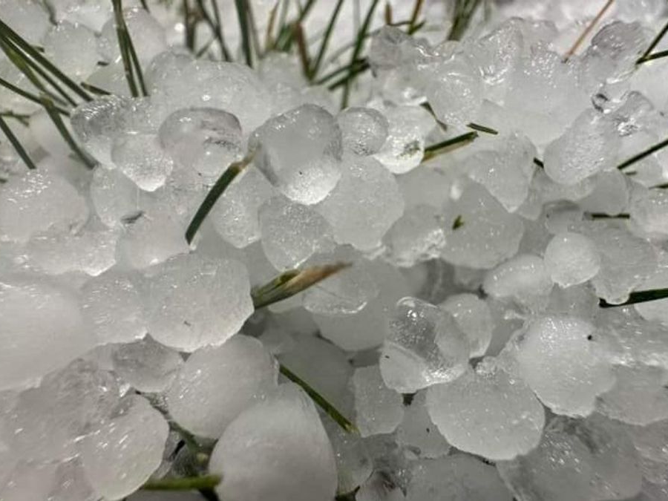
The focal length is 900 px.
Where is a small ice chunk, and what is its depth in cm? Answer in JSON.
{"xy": [487, 413], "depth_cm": 9.6}
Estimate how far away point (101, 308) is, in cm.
9.6
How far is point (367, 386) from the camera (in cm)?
10.5
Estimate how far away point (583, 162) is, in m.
0.11
